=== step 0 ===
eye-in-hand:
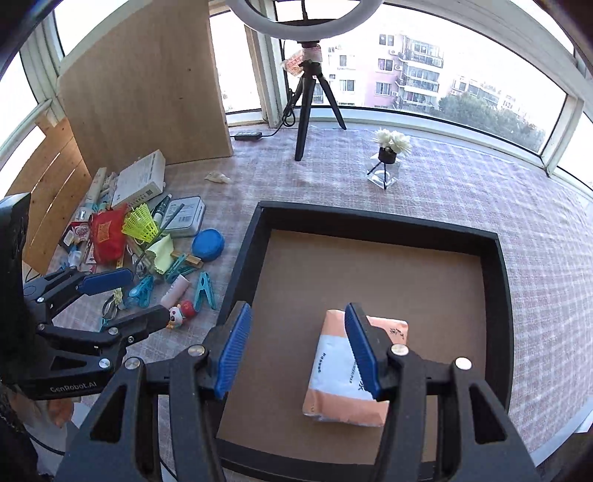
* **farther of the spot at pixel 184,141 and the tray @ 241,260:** The spot at pixel 184,141.
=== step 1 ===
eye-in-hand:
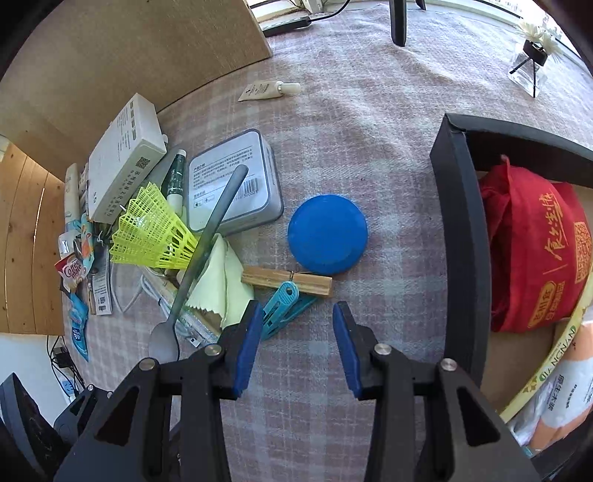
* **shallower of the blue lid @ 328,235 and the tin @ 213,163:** The blue lid.
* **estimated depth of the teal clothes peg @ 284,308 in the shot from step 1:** 0.12 m.
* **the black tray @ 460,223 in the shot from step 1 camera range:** 0.10 m.
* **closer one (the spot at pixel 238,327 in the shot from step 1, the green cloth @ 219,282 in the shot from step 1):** The spot at pixel 238,327 in the shot from step 1.
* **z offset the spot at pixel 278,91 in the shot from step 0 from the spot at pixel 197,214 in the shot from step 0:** 0.08 m.
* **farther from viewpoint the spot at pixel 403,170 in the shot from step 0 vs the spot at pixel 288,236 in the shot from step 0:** The spot at pixel 403,170 in the shot from step 0.
